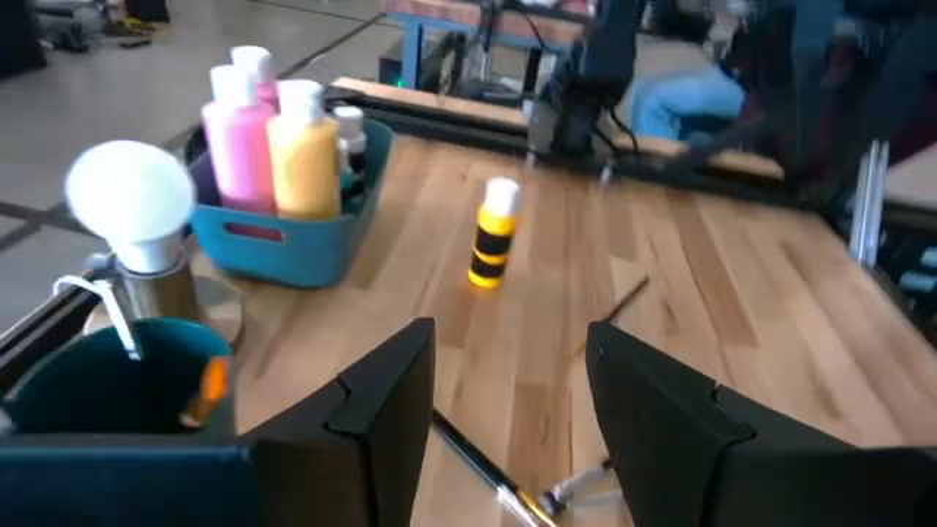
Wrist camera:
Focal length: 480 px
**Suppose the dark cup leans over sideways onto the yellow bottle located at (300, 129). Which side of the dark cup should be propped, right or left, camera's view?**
right

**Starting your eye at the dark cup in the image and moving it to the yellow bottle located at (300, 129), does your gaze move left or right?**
right

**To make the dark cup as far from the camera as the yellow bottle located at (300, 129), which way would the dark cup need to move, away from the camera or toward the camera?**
away from the camera

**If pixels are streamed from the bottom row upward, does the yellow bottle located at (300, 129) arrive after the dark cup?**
yes

